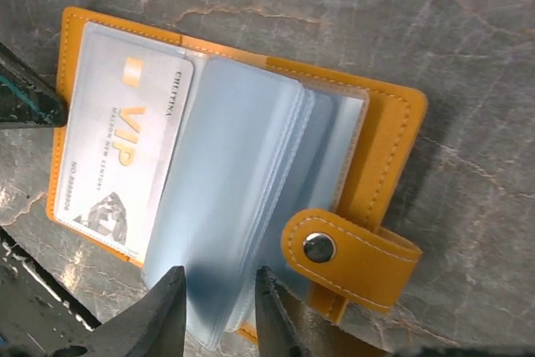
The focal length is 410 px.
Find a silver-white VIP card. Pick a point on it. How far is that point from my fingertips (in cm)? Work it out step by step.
Where the fingertips would meet: pixel (220, 274), depth ≈ 15.0 cm
Silver-white VIP card: pixel (133, 79), depth ≈ 16.9 cm
Ahead = object depth − fingertip depth = 16.9 − 15.0 = 1.9 cm
Right of the fingertips ≈ -3.6 cm
Down from the fingertips ≈ -7.8 cm
Distance = √(ahead² + right² + down²) = √(1.9² + (-3.6)² + (-7.8)²) = 8.8 cm
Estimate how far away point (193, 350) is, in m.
0.194
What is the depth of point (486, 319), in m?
0.138
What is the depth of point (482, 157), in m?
0.130
